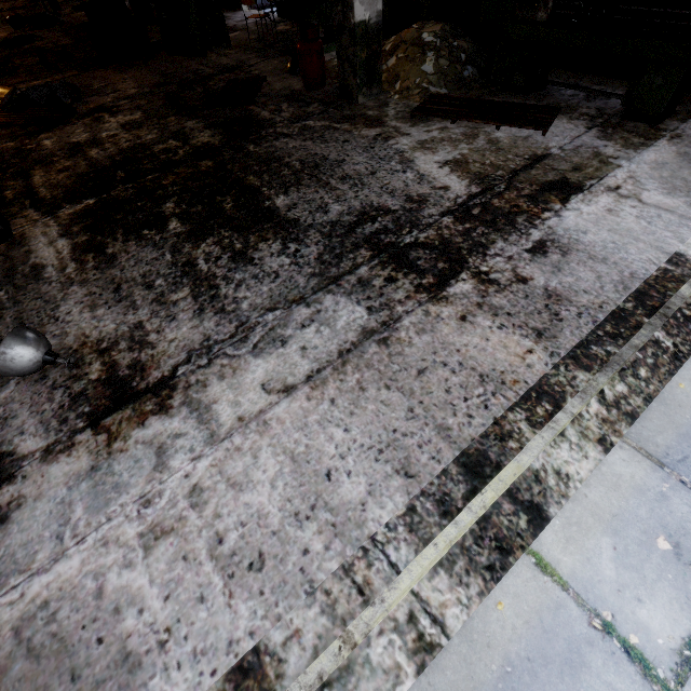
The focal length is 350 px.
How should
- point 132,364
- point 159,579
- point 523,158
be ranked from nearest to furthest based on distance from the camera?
point 159,579 < point 132,364 < point 523,158

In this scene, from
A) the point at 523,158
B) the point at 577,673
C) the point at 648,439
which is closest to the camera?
the point at 577,673

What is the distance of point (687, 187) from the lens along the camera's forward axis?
145 inches

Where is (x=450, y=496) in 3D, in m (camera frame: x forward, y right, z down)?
(2.03, 0.62, 0.89)

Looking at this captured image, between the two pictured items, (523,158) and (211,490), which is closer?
(211,490)

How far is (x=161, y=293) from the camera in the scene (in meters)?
3.37

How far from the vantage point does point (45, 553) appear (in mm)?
2029

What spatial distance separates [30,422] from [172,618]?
1.86 m

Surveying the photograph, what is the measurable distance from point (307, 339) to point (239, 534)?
1.46m

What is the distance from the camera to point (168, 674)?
1657 mm

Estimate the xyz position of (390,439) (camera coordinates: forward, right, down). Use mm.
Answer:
(2271, 295, 621)

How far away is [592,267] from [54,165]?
24.7ft

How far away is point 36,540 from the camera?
2078mm

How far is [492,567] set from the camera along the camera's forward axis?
1.87m

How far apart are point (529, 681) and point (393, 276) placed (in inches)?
109

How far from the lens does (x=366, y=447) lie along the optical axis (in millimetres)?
2254

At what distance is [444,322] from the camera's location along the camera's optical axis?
9.32 ft

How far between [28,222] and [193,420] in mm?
4137

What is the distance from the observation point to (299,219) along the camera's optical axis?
13.0 feet

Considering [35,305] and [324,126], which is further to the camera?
[324,126]

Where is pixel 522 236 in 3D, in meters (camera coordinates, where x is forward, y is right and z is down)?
(3.42, 1.75, -1.07)

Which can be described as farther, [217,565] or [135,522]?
[135,522]

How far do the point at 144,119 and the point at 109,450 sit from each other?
6727 millimetres
